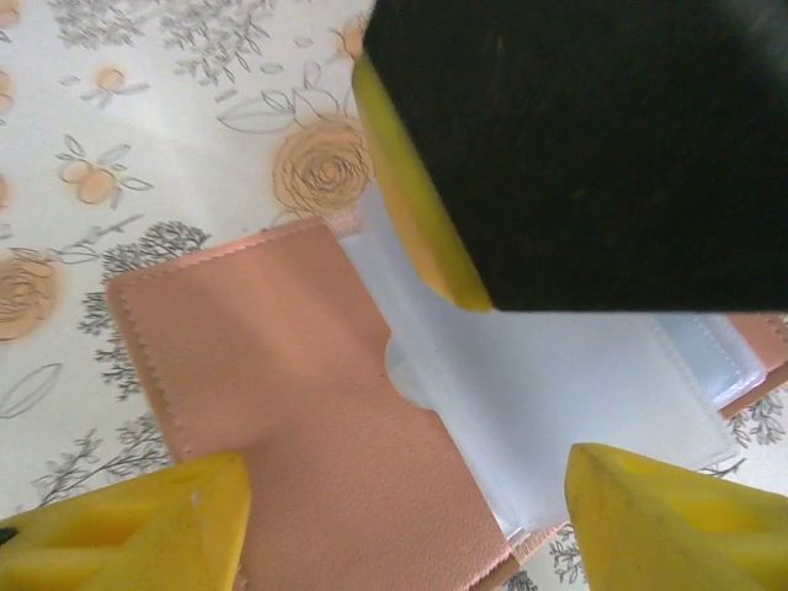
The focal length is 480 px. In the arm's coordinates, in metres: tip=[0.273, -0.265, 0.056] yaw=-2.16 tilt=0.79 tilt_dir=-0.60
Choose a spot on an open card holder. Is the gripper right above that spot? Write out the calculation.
Open card holder: pixel (259, 358)
Where the gripper would land: (406, 470)
Offset right in the image ≈ -0.035 m
Offset up in the image ≈ 0.026 m
Image right, in the arm's axes = (cos(yaw), sin(yaw)) = (cos(-2.16), sin(-2.16)) = (-0.556, -0.831)
Image up, in the arm's axes = (-sin(yaw), cos(yaw)) = (0.831, -0.556)
Move = offset right · image right + offset up · image up = -0.035 · (-0.556, -0.831) + 0.026 · (0.831, -0.556) = (0.041, 0.015) m
New position = tip + move = (0.273, -0.265) + (0.041, 0.015) = (0.314, -0.250) m
Length of the move = √(0.041² + 0.015²) = 0.044 m
Lined up (within 0.02 m)? 0.044 ≥ 0.02, so no
